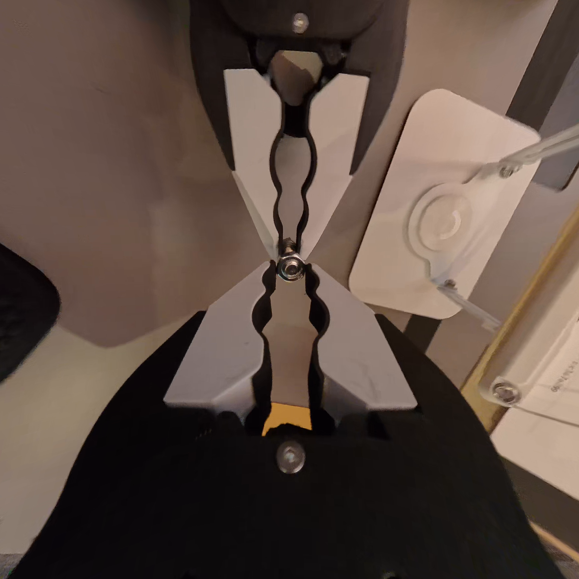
### Estimate the camera's range to the point at column 520, row 203.
[1] 5.6 in [2] 11.3 in [3] 2.8 in [4] 22.9 in
2

### So which is further, the point at column 385, row 240 or the bolt @ column 289, row 247?
[1] the point at column 385, row 240 [2] the bolt @ column 289, row 247
1

### The nut @ column 291, row 270 or the point at column 239, row 258, which one's closer?
[1] the point at column 239, row 258 [2] the nut @ column 291, row 270
2

### In three-dimensional space, how far apart are the nut @ column 291, row 270 and the bolt @ column 289, row 247 (inches)?
0.8 in

### How far does the point at column 555, row 369 lie from the point of view of this shot?
[1] 5.1 in [2] 3.0 in [3] 8.8 in
1

### Can you tell me which is farther away, the point at column 393, row 105 or the point at column 514, row 389?
[1] the point at column 514, row 389 [2] the point at column 393, row 105
2

